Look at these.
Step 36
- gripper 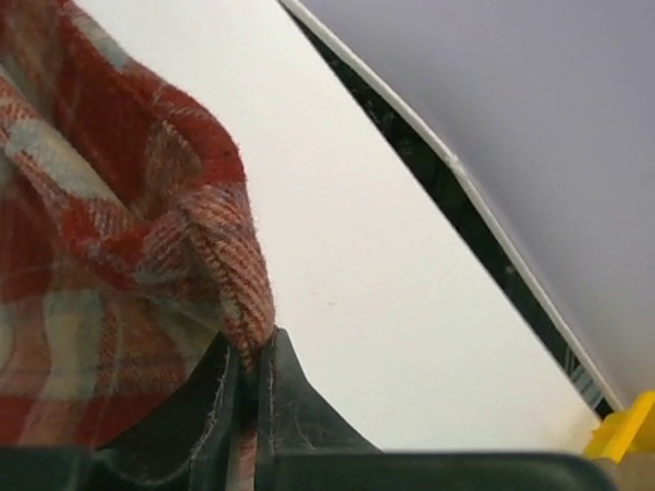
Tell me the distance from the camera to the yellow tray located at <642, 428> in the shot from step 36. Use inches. 24.8 inches.
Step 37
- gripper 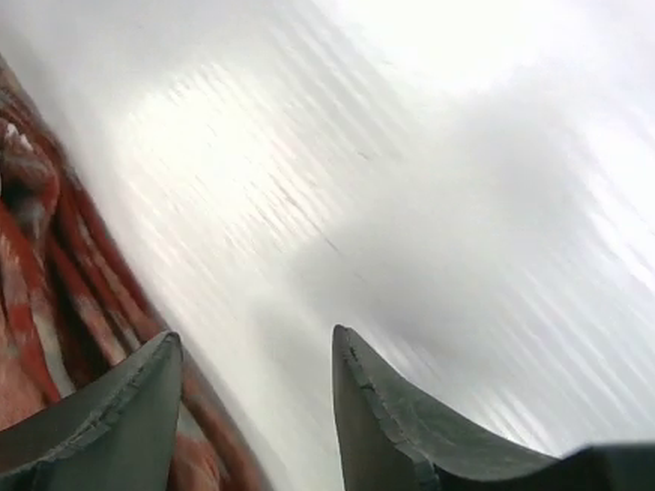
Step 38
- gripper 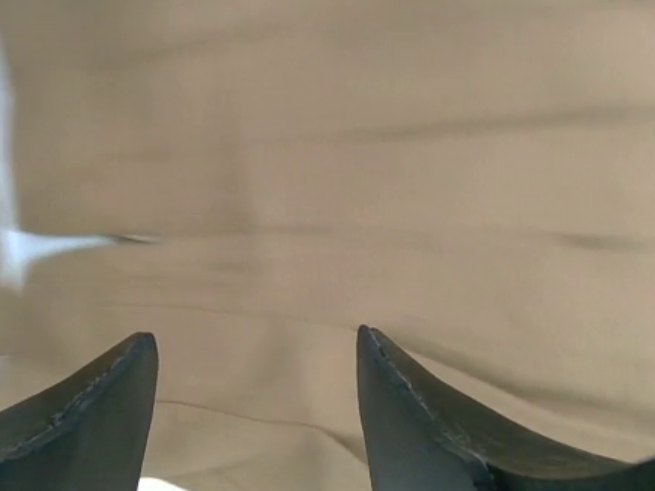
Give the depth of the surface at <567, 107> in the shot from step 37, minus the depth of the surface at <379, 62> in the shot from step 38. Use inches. -5.3 inches.
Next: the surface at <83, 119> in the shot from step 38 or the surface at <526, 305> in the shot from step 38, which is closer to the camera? The surface at <83, 119> in the shot from step 38.
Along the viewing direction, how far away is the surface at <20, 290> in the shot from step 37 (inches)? 6.5 inches.
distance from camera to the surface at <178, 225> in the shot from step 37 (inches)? 7.3 inches.
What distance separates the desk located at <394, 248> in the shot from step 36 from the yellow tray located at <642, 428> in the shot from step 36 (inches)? 12.5 inches.
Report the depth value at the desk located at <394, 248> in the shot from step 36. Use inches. 24.8 inches.
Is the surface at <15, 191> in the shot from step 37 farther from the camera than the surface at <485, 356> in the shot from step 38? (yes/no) No.
